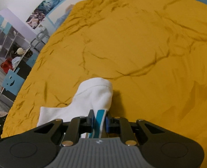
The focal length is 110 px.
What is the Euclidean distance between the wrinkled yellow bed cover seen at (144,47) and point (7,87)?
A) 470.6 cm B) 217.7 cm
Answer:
B
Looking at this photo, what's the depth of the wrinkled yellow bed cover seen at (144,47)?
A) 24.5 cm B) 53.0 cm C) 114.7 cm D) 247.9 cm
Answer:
A
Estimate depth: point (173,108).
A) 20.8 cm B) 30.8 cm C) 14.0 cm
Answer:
C
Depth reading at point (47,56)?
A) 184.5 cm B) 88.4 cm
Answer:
B
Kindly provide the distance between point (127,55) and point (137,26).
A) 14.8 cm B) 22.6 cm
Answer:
A
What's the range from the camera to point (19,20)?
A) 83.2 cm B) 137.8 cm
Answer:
B
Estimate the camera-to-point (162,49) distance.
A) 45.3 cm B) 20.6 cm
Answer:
B
